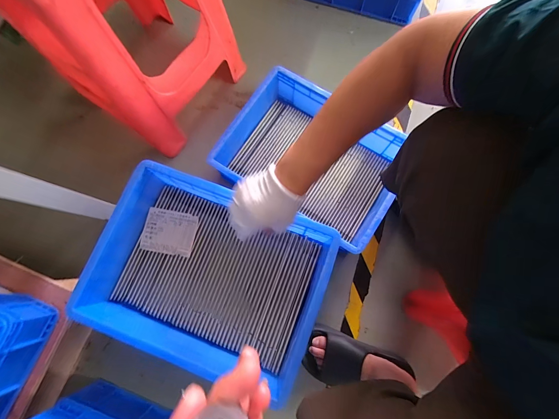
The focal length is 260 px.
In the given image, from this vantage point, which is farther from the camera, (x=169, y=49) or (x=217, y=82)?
(x=169, y=49)

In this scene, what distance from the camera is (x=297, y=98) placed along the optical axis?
0.69m

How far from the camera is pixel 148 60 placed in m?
0.93

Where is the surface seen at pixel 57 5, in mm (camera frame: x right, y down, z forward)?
(-302, -278, 361)

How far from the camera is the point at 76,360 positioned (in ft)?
2.06

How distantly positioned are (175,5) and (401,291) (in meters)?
0.99

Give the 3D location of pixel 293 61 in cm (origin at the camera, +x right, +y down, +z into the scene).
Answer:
(5.5, -56.8, 101.3)

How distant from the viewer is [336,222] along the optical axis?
2.139ft

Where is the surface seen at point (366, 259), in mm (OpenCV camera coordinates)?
(217, 126, 660)

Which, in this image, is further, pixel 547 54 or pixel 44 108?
pixel 44 108

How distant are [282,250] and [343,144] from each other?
26.0 centimetres

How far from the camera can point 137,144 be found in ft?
2.75

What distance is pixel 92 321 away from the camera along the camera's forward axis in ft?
1.46

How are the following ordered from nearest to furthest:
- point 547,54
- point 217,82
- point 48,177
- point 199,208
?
1. point 547,54
2. point 199,208
3. point 217,82
4. point 48,177

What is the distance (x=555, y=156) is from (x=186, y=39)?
0.98 meters

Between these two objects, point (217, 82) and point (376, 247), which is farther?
point (217, 82)

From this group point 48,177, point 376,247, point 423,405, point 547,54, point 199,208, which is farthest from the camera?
point 48,177

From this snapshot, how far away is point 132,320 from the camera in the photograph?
501mm

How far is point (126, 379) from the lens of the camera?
61.6 centimetres

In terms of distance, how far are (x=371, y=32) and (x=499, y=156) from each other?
79.1 cm

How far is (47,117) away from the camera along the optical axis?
77.0 cm

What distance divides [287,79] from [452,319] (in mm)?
633

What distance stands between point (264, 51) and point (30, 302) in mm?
1015
